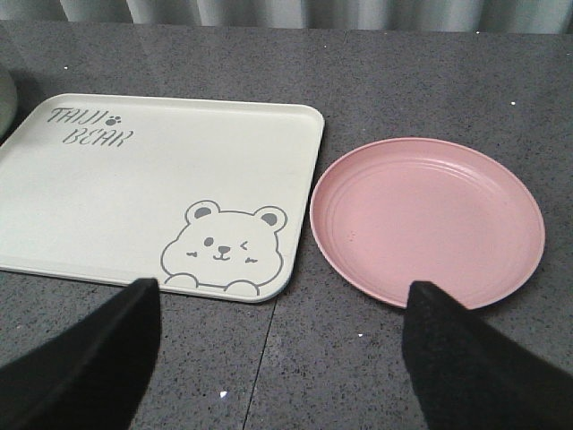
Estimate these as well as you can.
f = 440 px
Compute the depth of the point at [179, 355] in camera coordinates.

The depth is 354 mm.

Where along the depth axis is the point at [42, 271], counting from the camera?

411 mm or so.

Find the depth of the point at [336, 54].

It's 636 mm away.

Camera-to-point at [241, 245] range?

414 mm.

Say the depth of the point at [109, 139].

I'd estimate 537 mm.

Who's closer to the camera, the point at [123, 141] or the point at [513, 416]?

Pretty sure it's the point at [513, 416].

